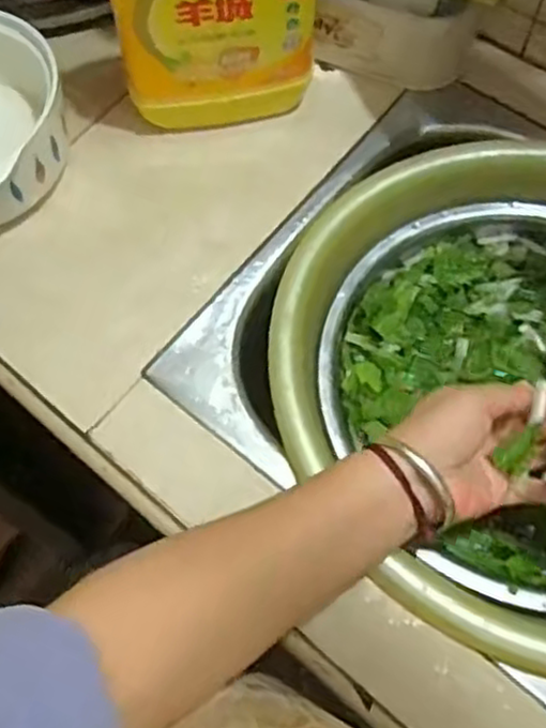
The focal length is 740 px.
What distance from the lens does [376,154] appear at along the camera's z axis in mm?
590

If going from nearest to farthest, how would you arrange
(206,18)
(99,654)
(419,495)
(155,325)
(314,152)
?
(99,654) → (419,495) → (206,18) → (155,325) → (314,152)

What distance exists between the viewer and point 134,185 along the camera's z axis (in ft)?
1.859

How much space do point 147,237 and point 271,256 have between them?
3.79 inches

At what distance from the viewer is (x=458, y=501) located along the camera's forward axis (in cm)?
44.5

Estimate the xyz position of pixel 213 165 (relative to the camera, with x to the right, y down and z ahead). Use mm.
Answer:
(-48, -161, 578)

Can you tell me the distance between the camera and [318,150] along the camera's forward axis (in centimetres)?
59.0

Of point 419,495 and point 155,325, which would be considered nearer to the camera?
point 419,495

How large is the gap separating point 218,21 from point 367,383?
0.929ft

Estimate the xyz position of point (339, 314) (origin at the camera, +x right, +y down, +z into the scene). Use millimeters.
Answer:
(51, -40, 576)

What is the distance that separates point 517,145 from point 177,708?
1.514 feet

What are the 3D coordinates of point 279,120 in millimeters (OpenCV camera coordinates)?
(6, -205, 600)

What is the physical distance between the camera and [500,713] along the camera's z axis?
1.432 ft

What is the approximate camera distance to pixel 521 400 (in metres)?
0.478

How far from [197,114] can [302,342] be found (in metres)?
0.204

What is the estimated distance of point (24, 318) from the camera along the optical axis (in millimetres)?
534

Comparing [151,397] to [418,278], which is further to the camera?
[418,278]

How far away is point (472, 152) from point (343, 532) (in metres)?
0.332

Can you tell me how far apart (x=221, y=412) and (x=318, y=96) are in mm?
288

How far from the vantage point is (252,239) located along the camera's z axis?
558 millimetres

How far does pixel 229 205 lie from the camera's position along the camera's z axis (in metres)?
0.566

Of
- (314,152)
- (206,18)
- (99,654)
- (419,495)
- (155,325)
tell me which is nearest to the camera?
(99,654)
